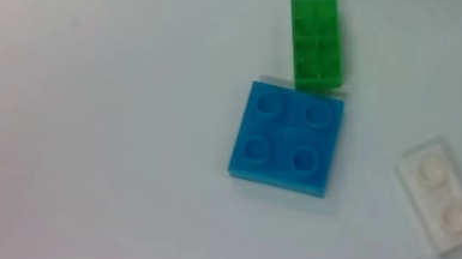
In reality, the blue block located at x=289, y=128 is 0.030 m wide.
From the viewpoint of this photo, the green block located at x=313, y=10 is 0.244 m away.
The actual distance between the green block located at x=313, y=10 and the blue block located at x=289, y=128 is close to 0.042 m.
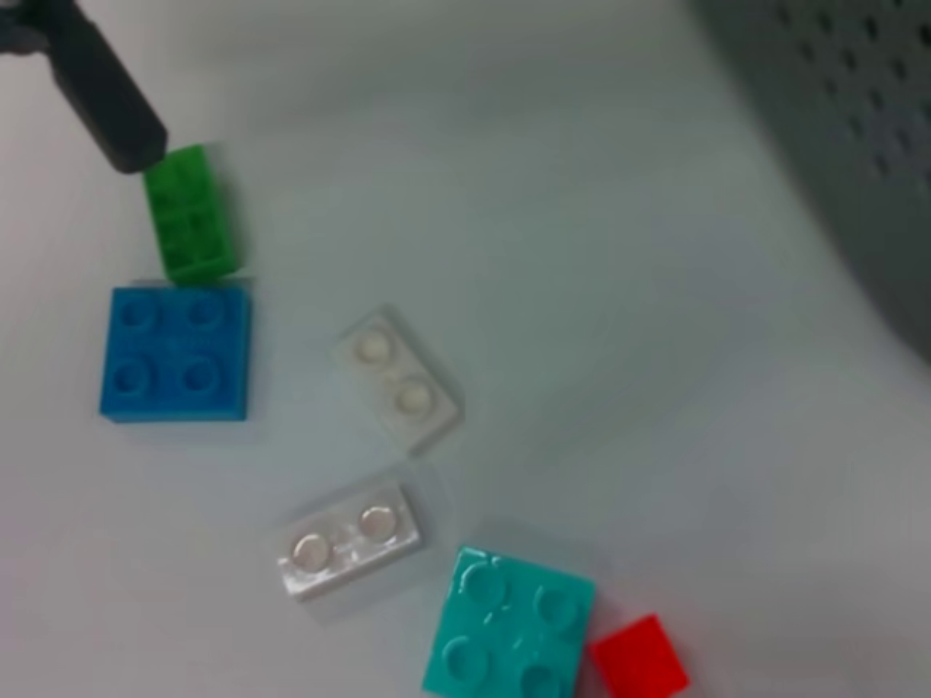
In reality, the white block located at x=409, y=400 is 0.016 m wide.
From the viewpoint of this photo, the dark red block located at x=637, y=665 is 0.186 m away.
The actual distance between the dark red block located at x=637, y=665 and the blue block located at x=176, y=367 is close to 0.121 m.
